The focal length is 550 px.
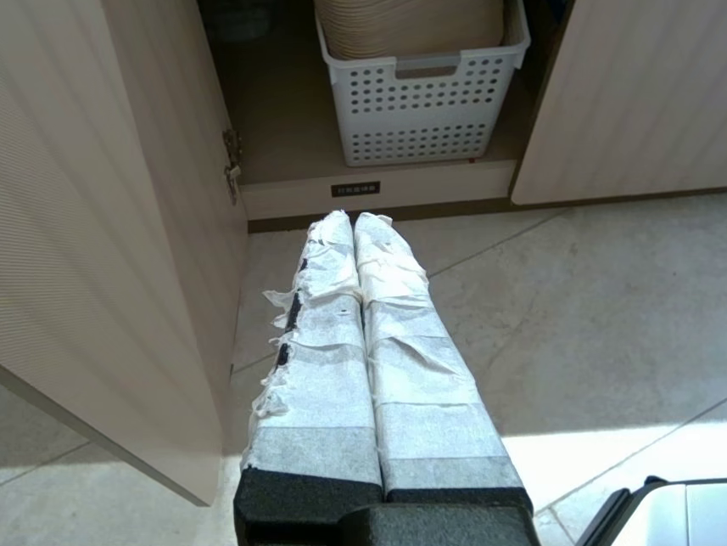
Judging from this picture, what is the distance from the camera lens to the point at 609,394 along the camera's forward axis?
76.2cm

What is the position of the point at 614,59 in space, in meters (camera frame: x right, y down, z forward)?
(0.281, -0.241, 0.646)

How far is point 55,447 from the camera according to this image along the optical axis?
2.317ft

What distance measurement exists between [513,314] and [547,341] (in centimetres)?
5.9

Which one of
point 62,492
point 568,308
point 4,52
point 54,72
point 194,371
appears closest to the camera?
point 4,52

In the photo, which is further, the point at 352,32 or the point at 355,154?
the point at 355,154

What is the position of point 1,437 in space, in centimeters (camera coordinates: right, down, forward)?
(-50.3, 23.0, 71.1)

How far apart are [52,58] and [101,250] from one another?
0.124 m

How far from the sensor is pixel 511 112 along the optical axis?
85.6 cm

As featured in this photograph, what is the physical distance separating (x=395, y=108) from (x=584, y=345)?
42.3cm

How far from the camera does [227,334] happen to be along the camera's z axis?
0.712 meters

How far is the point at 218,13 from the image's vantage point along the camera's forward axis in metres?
1.044

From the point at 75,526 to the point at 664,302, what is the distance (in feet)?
2.809

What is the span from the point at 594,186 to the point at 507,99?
0.182 metres

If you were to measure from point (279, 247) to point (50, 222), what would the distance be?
1.949 ft

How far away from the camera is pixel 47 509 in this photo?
0.663 m

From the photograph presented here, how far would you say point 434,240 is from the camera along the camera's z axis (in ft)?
2.931

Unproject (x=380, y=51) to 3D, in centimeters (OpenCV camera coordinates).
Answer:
(2.0, -28.7, 71.2)

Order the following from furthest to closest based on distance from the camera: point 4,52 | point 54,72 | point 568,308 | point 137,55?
point 568,308 > point 137,55 > point 54,72 > point 4,52

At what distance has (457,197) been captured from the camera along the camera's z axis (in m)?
0.869

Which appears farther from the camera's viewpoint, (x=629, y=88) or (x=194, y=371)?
(x=629, y=88)

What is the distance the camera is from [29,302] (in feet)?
0.892

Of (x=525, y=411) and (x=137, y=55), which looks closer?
(x=137, y=55)
